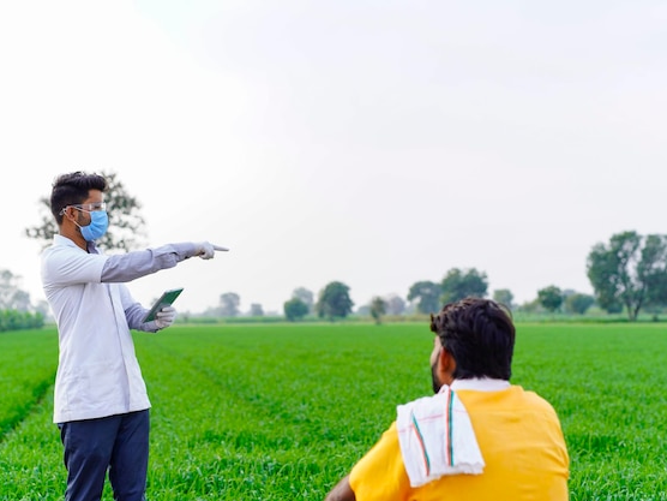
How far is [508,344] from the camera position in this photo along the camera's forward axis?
8.15 feet

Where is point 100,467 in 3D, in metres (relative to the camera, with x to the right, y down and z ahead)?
(-1.32, 1.23, 3.68)

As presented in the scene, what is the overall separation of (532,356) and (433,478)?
24477 millimetres

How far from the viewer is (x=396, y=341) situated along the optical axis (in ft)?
121

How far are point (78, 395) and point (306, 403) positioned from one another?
9.12 metres

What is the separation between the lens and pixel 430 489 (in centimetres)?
229

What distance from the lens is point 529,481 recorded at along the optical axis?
2.31 m

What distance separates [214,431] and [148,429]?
5411 mm

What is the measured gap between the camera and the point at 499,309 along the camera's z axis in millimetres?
2506

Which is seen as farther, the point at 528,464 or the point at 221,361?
the point at 221,361

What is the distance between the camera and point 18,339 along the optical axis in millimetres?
44350

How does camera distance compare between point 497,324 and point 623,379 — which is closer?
point 497,324

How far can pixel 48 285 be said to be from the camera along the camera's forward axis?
369 cm

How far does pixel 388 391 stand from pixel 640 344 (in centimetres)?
2322

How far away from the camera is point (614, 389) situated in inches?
599

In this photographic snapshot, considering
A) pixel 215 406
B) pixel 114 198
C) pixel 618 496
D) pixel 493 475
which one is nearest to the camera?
pixel 493 475

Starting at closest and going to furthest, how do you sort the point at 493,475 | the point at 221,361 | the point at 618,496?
the point at 493,475 < the point at 618,496 < the point at 221,361

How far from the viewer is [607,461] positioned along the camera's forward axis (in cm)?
764

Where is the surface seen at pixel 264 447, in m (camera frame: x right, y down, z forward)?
(-0.89, 2.53, 8.41)

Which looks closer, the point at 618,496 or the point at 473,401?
the point at 473,401

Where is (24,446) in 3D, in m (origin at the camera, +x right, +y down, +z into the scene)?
(-3.94, 2.49, 8.29)

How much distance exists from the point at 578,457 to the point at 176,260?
20.5ft

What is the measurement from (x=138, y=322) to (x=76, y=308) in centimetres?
49
